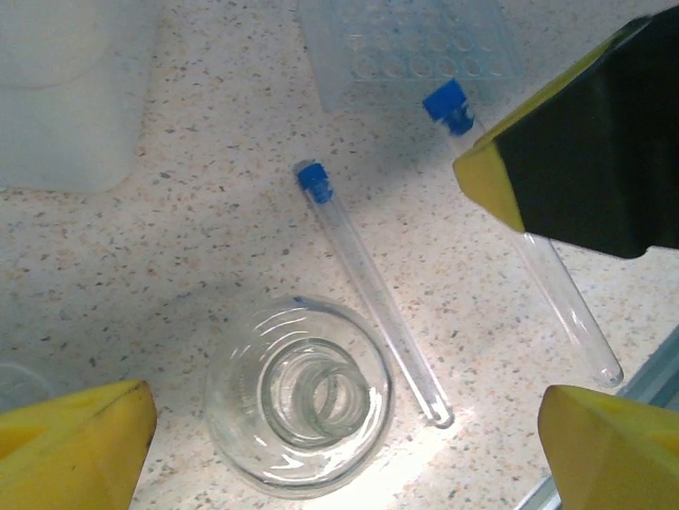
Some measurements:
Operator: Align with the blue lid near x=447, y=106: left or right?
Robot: I'd say right.
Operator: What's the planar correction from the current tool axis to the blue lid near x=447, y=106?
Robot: Shift 3.9 cm right and 5.1 cm up.
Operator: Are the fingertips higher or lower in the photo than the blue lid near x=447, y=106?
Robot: In the photo, the fingertips appear lower than the blue lid near x=447, y=106.
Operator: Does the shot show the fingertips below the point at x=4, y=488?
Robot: No.
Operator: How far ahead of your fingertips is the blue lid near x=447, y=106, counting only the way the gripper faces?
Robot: 10.2 cm or so.
